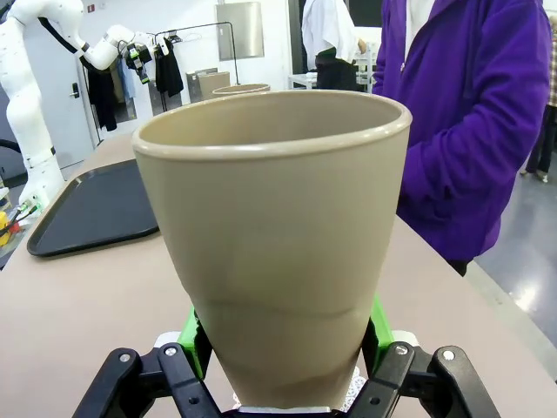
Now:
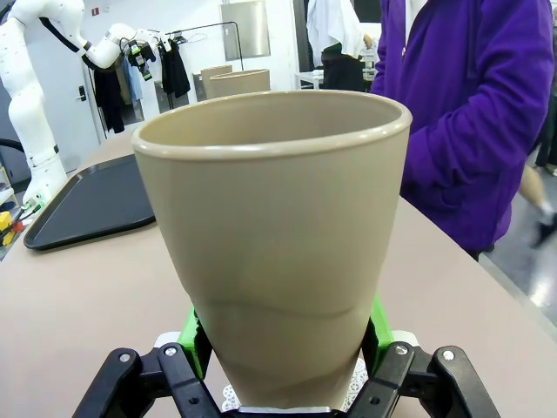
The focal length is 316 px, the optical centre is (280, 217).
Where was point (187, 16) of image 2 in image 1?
[182, 16]
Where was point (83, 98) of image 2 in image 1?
[76, 95]
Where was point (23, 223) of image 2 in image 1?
[20, 224]
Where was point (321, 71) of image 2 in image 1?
[315, 74]
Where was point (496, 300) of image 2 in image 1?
[483, 315]
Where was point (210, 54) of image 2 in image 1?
[204, 54]
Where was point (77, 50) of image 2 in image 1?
[75, 51]
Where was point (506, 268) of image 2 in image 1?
[494, 274]
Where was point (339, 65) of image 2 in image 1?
[333, 69]
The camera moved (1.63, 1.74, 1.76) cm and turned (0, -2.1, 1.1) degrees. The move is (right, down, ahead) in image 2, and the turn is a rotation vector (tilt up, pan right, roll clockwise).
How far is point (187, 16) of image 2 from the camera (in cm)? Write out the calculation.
In image 1: (182, 16)
Lens distortion: too large to triangulate
Depth by eye ≈ 337.1 cm
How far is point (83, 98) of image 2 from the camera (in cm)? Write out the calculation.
In image 1: (76, 95)
Lens distortion: too large to triangulate
Depth by eye ≈ 327.7 cm
